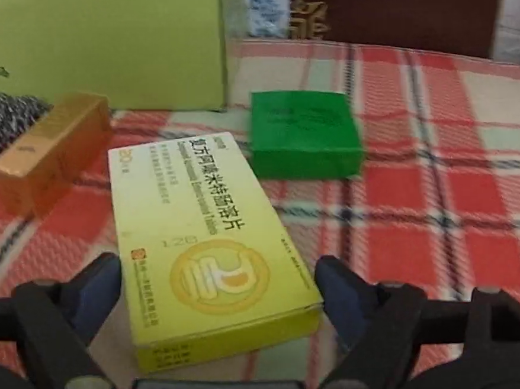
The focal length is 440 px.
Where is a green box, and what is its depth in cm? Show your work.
Pixel: (305, 136)
Endpoints: (250, 135), (358, 135)
Size in pixels = 358 - 250 = 108 px
Real size ~ 5.8 cm
Depth = focal length * real size / size in pixels = 440 * 5.8 / 108 = 23.6 cm
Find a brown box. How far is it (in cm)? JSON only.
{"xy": [45, 159], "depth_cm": 20.5}
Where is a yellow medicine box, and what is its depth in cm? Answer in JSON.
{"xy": [216, 279], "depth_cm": 12.9}
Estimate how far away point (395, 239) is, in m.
0.188
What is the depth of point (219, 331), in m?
0.115
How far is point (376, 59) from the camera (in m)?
0.335
